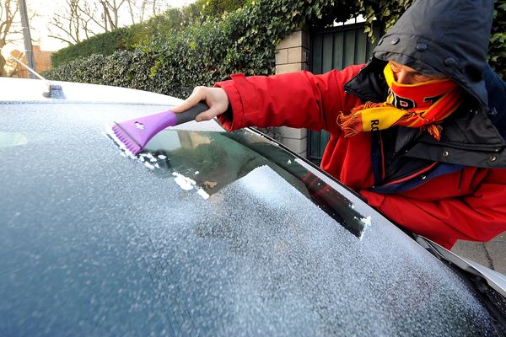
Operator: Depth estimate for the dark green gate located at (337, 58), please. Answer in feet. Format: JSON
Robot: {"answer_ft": 15.5}
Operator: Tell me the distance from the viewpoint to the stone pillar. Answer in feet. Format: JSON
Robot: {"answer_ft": 15.3}
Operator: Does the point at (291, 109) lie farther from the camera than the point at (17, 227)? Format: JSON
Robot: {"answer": true}
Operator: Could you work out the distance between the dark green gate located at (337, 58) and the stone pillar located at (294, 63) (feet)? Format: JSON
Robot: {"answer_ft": 1.9}
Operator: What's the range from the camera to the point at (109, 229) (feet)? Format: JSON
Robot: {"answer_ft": 3.1}
